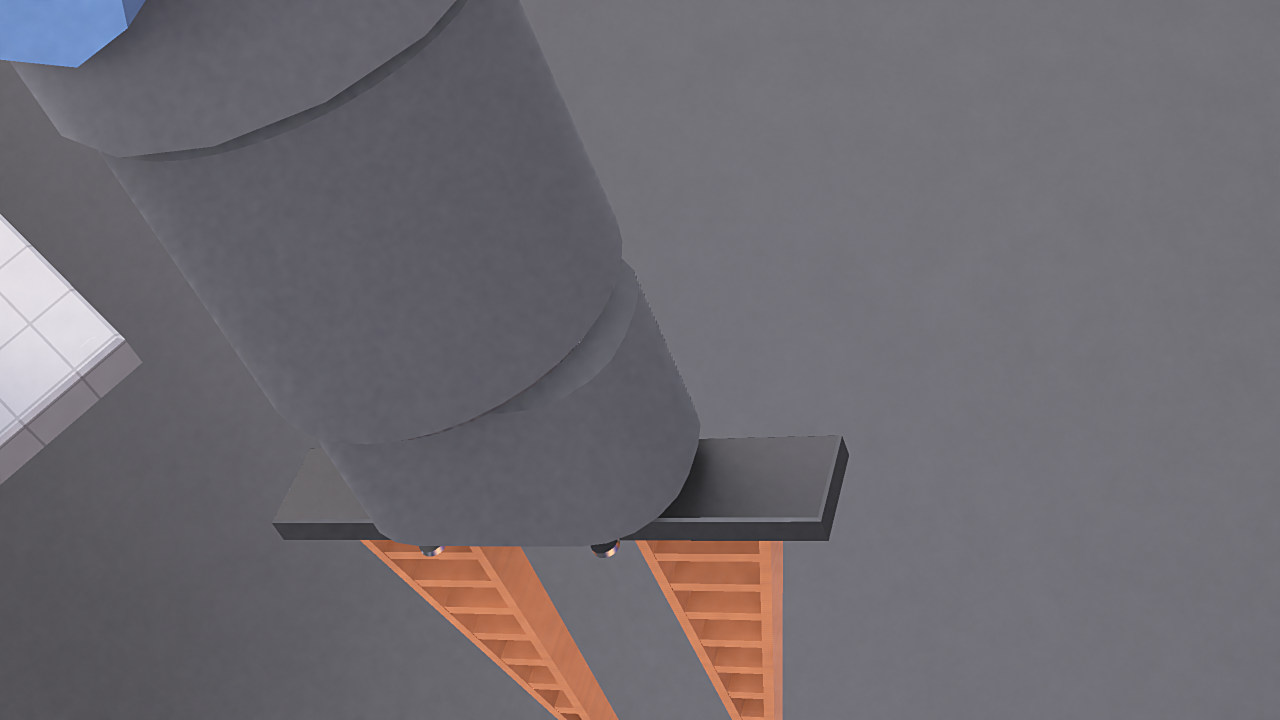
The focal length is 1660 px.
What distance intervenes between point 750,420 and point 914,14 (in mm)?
491

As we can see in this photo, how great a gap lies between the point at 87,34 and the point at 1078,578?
1.432m

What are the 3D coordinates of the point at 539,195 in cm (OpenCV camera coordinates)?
(-1.4, -2.3, 23.6)

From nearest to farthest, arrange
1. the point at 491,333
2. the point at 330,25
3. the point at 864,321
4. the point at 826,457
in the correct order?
the point at 330,25
the point at 491,333
the point at 826,457
the point at 864,321

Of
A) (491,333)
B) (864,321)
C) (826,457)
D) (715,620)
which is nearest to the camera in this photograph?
(491,333)

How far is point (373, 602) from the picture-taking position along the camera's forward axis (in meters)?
1.519

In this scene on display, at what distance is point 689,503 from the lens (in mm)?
281

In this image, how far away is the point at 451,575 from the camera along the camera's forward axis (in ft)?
1.055

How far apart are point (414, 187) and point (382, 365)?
0.029 m

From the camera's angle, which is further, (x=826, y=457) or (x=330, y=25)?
(x=826, y=457)

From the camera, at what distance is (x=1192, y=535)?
5.041ft

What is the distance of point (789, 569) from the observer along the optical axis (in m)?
1.528

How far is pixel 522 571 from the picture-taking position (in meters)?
0.323

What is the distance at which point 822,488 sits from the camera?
0.273 meters

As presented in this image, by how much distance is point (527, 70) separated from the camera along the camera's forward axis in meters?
0.233

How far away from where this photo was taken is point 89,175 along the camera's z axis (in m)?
1.689

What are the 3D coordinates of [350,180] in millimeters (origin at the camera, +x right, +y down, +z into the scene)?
(-38, -23, 216)

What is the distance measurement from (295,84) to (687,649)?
1333 millimetres

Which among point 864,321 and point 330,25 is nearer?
point 330,25

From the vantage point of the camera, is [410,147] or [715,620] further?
[715,620]

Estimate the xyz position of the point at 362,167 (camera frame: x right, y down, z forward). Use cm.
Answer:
(-3.6, -2.5, 21.5)

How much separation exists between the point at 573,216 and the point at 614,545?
63 mm
